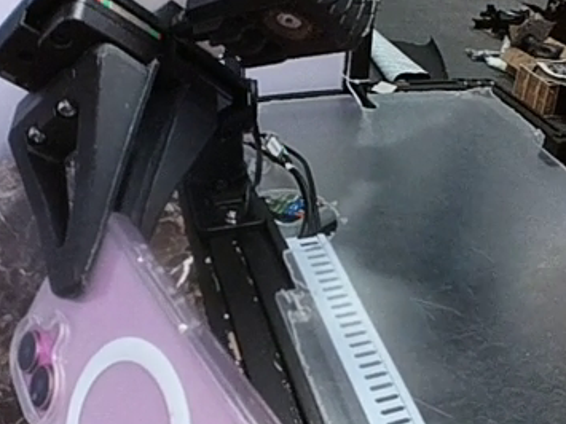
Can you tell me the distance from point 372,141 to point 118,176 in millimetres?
561

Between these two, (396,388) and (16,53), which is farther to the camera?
(396,388)

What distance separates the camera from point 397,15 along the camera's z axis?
3944mm

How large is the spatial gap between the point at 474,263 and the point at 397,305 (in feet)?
0.344

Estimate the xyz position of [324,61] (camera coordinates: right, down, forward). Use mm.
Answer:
(62, -224, 795)

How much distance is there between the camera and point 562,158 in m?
0.690

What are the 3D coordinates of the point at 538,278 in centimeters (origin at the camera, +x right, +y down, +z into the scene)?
(24.7, 5.9, 48.9)

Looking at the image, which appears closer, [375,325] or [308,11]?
[308,11]

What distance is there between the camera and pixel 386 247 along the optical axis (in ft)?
1.706

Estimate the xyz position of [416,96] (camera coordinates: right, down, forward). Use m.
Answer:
(0.209, -0.182, 0.829)

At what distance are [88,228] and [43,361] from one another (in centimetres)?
4.7

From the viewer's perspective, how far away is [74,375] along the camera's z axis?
152mm

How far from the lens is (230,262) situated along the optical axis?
494 mm

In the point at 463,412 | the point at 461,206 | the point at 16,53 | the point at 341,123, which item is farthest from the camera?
the point at 341,123

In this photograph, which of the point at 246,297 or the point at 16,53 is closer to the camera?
the point at 16,53

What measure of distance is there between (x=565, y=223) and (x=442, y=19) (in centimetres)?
377.8

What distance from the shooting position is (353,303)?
45.4 centimetres

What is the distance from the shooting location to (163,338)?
132 millimetres

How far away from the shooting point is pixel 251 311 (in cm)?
44.5

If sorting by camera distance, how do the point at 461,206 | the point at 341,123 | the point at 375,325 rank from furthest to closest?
1. the point at 341,123
2. the point at 461,206
3. the point at 375,325

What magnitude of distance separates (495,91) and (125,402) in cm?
88.9

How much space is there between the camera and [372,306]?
0.453 meters

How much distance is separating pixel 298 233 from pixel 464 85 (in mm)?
518
